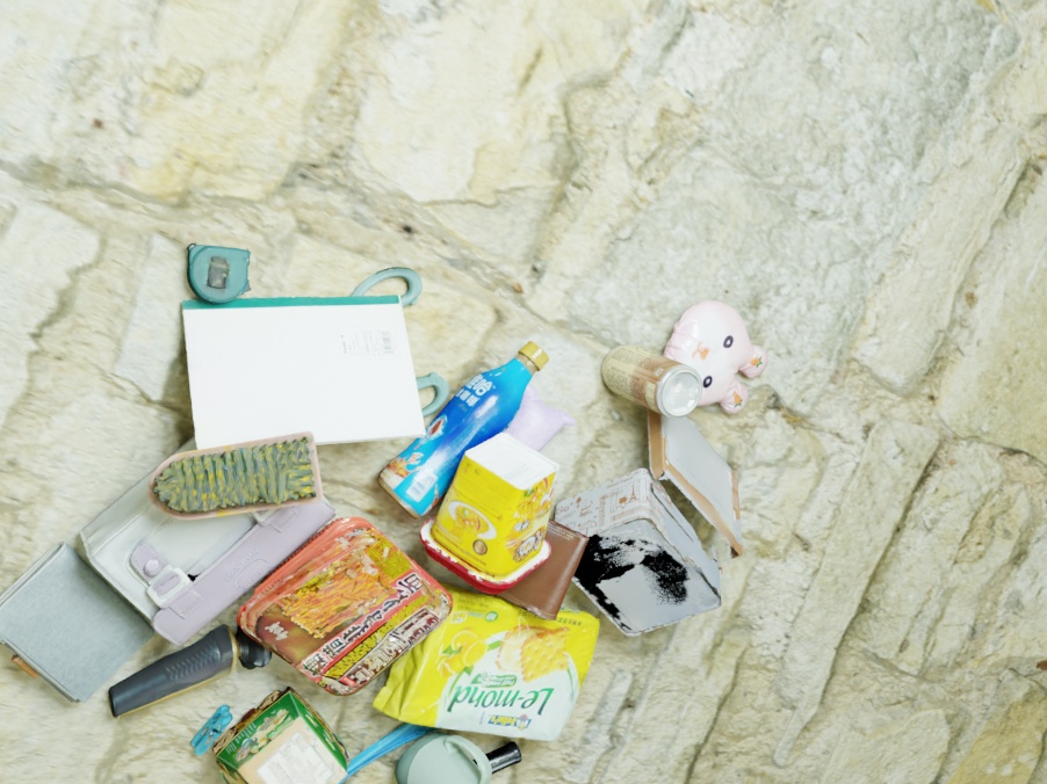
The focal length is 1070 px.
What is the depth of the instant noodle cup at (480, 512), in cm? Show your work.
Opposite edges: (540, 452), (467, 582)
Real size ≈ 15.0 cm
Apparent size = √((540 - 467)² + (582 - 452)²) = 149 px
Distance = focal length · real size / apparent size = 1070 · 15.0 / 149 = 107.7 cm
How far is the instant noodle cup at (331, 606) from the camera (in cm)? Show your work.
Opposite edges: (284, 661), (404, 552)
Real size ≈ 16.2 cm
Apparent size = √((404 - 284)² + (661 - 552)²) = 162 px
Distance = focal length · real size / apparent size = 1070 · 16.2 / 162 = 107.0 cm
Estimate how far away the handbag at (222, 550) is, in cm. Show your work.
Opposite edges: (159, 634), (320, 496)
Real size ≈ 20.0 cm
Apparent size = √((320 - 159)² + (634 - 496)²) = 212 px
Distance = focal length · real size / apparent size = 1070 · 20.0 / 212 = 100.9 cm
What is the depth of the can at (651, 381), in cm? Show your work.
Opposite edges: (602, 362), (700, 398)
Real size ≈ 11.3 cm
Apparent size = √((700 - 602)² + (398 - 362)²) = 104 px
Distance = focal length · real size / apparent size = 1070 · 11.3 / 104 = 116.3 cm
